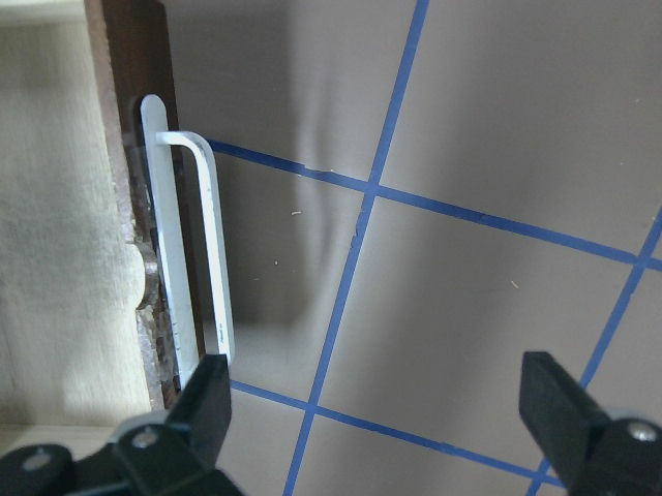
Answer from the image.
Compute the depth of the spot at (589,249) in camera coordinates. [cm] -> About 41.1 cm from the camera.
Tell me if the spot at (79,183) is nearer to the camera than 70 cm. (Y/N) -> Y
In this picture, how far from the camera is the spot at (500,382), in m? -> 0.457 m, roughly.
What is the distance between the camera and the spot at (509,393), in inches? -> The spot at (509,393) sits about 18.0 in away.
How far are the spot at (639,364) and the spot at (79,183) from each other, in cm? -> Roughly 48.3 cm in a straight line.
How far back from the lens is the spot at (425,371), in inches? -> Maybe 18.3 in.
